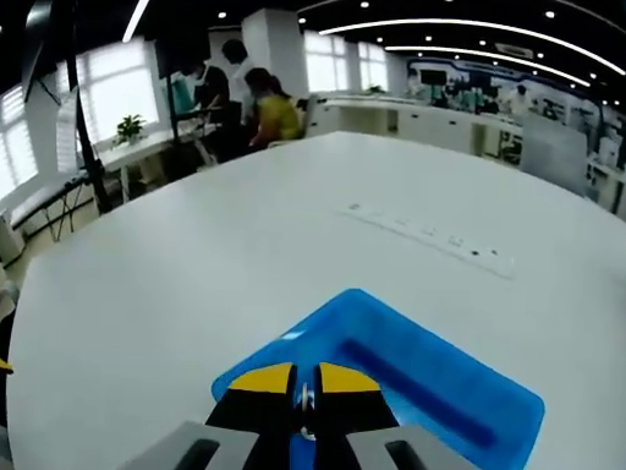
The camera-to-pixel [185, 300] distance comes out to 24.9 cm.
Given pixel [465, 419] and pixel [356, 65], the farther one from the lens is pixel [356, 65].
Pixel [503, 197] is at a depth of 42.6 cm.
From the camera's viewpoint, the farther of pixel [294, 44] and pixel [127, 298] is pixel [294, 44].
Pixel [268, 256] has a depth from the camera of 30.9 cm.
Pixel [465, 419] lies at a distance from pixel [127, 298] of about 35.9 cm.
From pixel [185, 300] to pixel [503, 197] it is 57.9 cm.
